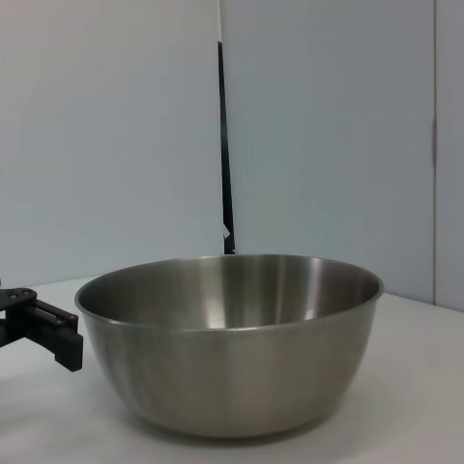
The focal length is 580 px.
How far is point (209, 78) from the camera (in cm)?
94.9
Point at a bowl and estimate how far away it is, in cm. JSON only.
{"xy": [241, 345], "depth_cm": 32.9}
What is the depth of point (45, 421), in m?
0.431
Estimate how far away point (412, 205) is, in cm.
66.7
